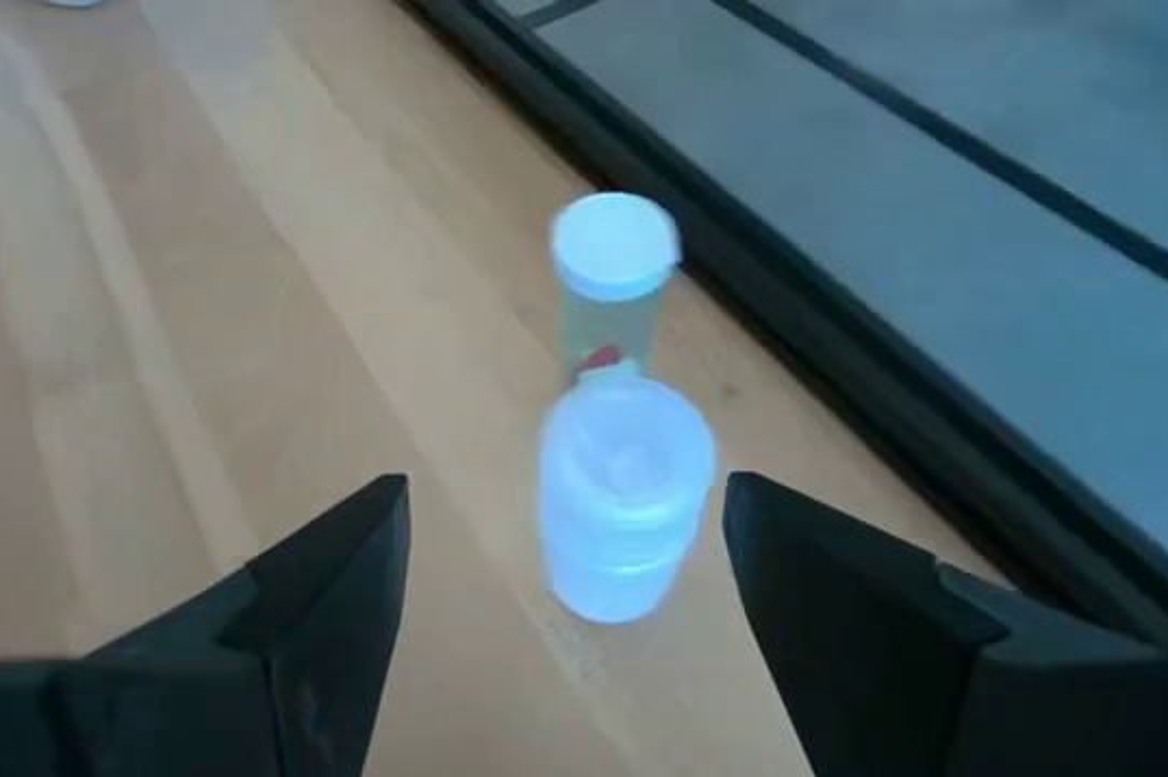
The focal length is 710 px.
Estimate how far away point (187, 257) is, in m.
0.243
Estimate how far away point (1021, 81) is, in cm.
154.9
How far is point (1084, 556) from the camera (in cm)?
15.4
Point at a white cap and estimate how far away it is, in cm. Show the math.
Location: (613, 231)
Endpoints: (552, 247), (678, 247)
Apparent size = 678 - 552 = 126 px
True size ≈ 2.7 cm
Distance from the camera = focal length * true size / apparent size = 710 * 2.7 / 126 = 15.2 cm
